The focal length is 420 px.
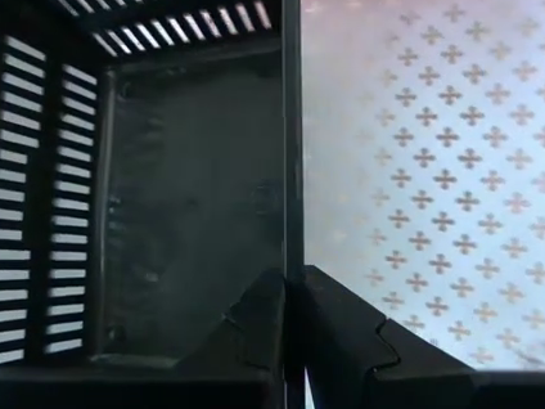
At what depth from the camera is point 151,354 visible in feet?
0.548

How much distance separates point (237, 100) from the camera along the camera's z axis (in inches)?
6.56

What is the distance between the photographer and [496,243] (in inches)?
6.06

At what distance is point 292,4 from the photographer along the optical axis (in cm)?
11.3

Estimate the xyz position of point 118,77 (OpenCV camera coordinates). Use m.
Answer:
(-0.069, -0.057, 0.184)

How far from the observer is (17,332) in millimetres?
145

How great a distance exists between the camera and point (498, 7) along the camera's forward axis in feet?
0.518

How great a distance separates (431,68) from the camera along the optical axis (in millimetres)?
164

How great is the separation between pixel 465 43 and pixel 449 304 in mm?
99

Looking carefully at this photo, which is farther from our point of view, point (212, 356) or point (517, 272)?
point (517, 272)

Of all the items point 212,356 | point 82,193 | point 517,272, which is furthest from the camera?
point 82,193

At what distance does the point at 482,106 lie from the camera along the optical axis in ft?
0.518

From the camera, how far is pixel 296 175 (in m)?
0.106

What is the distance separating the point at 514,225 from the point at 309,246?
3.00 inches

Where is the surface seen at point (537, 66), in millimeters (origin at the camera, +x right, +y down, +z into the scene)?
(95, -49, 153)

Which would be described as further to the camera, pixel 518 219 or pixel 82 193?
pixel 82 193

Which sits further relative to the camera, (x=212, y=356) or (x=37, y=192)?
(x=37, y=192)

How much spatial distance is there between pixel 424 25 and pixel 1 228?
17.6cm

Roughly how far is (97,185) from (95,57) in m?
0.056

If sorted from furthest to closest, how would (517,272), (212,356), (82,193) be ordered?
(82,193), (517,272), (212,356)

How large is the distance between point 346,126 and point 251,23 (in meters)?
0.055

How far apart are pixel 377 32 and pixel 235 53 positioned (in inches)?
2.30

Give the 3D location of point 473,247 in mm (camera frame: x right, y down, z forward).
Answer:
(74, 16, 156)
